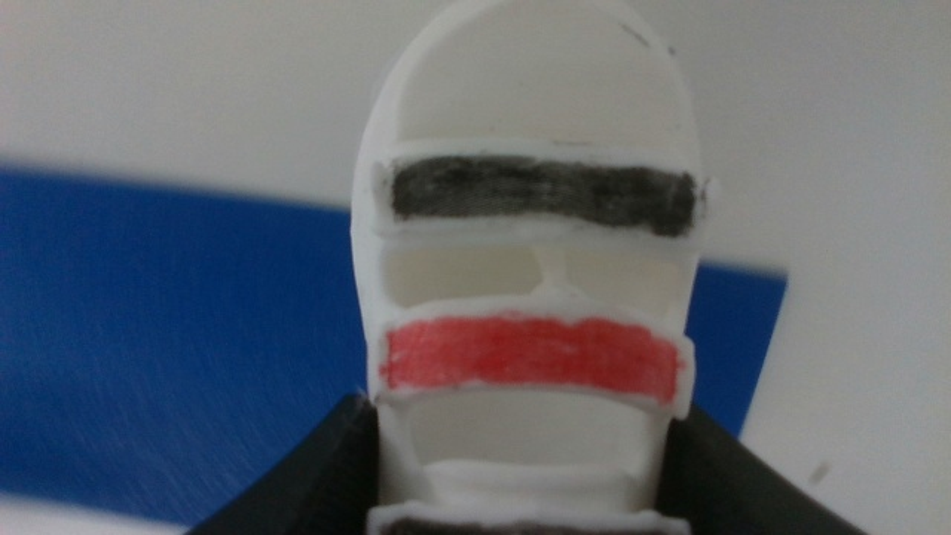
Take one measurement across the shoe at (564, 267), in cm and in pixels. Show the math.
Actual size: about 7.7 cm
Endpoints: (354, 267), (696, 267)
Size in pixels = 696 - 354 = 342 px
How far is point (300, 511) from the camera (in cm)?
7.8
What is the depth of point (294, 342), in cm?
16.6
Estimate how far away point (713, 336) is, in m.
0.164
